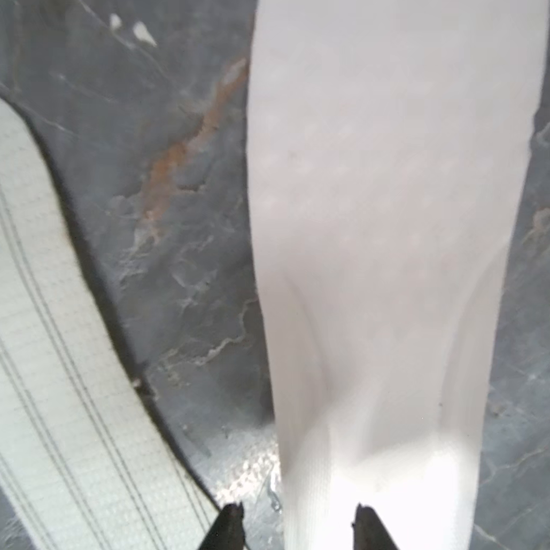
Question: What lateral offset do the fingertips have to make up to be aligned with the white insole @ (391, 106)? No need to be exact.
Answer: 0.02 m right, more or less.

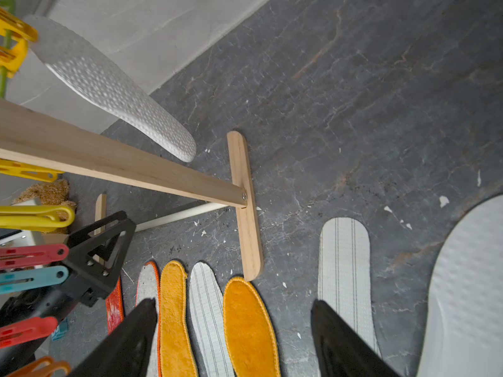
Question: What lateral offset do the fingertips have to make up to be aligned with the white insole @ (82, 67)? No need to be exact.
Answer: 0.18 m left, more or less.

